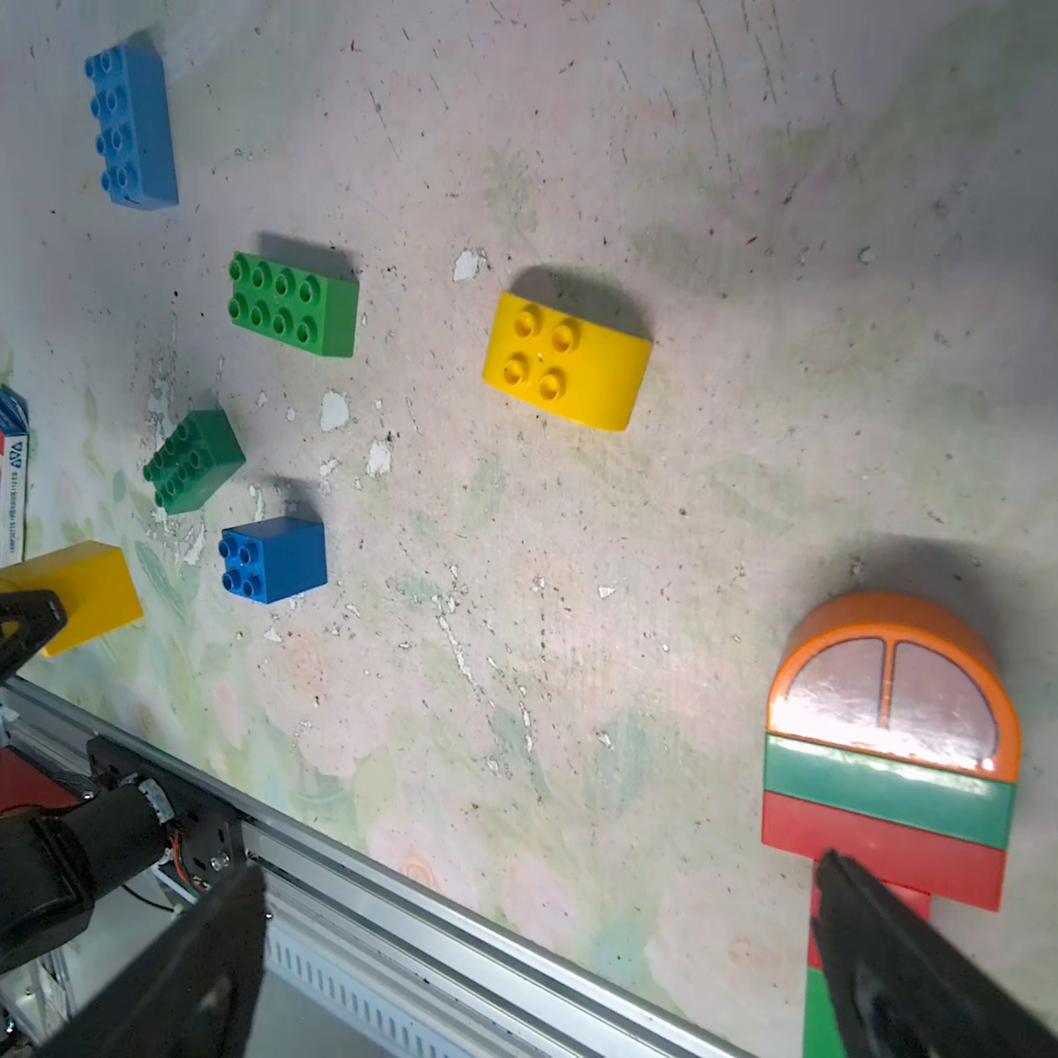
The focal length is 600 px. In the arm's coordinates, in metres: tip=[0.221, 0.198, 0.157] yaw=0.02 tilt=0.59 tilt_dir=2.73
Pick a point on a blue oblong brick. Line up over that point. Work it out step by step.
Blue oblong brick: at (131, 129)
Going straight down, the gripper lands at: (739, 613)
Offset right in the image ≈ -0.315 m
Offset up in the image ≈ 0.196 m
Image right, in the arm's axes = (cos(yaw), sin(yaw)) = (cos(0.02), sin(0.02)) = (1.000, 0.020)
Image up, in the arm's axes = (-sin(yaw), cos(yaw)) = (-0.020, 1.000)
Move = offset right * image right + offset up * image up = -0.315 * (1.000, 0.020) + 0.196 * (-0.020, 1.000) = (-0.319, 0.190) m
New position = tip + move = (0.221, 0.198) + (-0.319, 0.190) = (-0.098, 0.388) m
Length of the move = sqrt((-0.319)^2 + 0.190^2) = 0.371 m
Lined up to begin with (within 0.02 m)? 0.371 >= 0.02, so no
